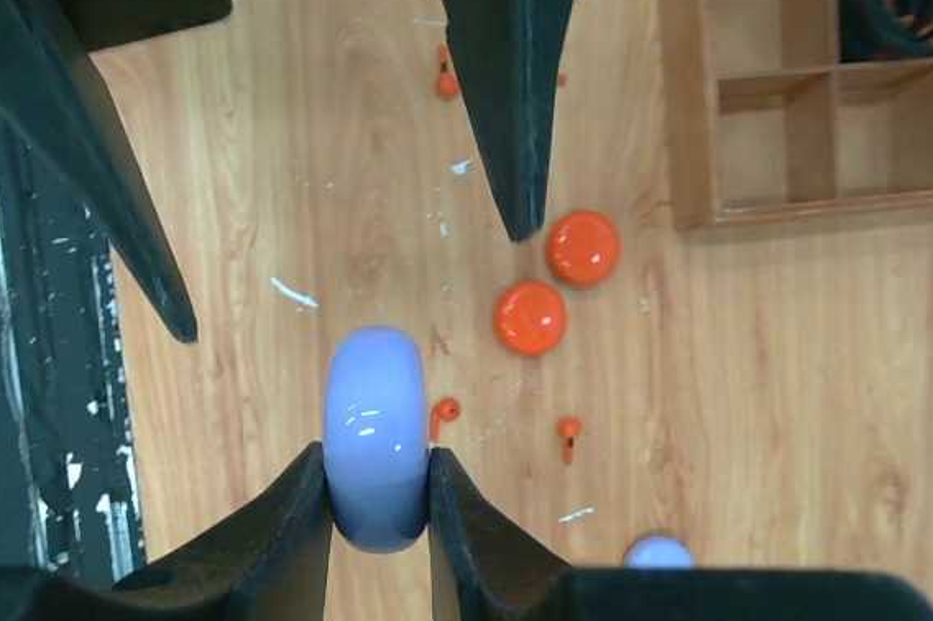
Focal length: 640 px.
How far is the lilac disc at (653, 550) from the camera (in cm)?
45.6
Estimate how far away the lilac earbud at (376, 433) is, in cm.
13.1
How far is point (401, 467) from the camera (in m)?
0.12
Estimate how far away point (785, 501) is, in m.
0.48
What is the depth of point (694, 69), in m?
0.40
